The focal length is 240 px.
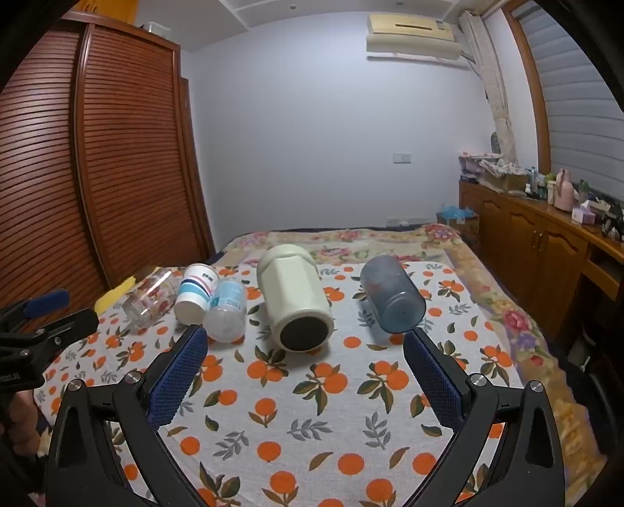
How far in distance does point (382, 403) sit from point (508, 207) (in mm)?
1684

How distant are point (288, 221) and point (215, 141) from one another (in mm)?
1133

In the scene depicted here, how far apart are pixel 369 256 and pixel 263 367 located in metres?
0.958

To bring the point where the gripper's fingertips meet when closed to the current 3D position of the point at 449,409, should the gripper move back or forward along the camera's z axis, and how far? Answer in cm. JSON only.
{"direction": "back", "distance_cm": 7.1}

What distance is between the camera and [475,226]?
5.139 feet

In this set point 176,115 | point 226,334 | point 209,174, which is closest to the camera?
point 226,334

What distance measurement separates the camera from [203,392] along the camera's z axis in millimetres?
219

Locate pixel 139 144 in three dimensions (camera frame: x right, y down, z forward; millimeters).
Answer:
(-789, -541, 845)

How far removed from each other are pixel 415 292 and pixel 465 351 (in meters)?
0.100

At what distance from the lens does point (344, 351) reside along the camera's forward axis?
26.4cm

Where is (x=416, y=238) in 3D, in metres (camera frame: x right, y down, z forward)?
(0.636, -0.115, 1.271)

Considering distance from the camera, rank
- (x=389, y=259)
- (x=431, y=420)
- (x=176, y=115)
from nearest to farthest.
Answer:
(x=431, y=420) → (x=389, y=259) → (x=176, y=115)

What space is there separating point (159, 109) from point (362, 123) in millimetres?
1653

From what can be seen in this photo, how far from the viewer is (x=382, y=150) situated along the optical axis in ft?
6.368

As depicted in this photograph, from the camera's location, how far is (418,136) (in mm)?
1819

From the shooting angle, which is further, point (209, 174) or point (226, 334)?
point (209, 174)

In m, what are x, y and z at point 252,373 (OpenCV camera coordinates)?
(-0.060, 0.130, 0.245)

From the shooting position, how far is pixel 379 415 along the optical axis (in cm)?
18.0

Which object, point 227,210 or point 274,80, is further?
point 227,210

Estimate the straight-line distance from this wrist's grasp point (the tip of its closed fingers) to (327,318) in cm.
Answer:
12.6

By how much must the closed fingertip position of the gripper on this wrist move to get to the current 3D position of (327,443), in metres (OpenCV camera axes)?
(0.017, 0.122, 0.032)

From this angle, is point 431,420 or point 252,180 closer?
point 431,420

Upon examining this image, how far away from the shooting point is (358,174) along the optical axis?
6.812ft

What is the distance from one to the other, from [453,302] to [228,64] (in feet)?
8.763

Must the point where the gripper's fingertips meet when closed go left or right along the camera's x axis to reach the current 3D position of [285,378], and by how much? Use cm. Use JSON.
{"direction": "left", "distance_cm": 2.3}

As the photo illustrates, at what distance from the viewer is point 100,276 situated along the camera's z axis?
27.15 inches

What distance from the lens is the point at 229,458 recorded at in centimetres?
14.8
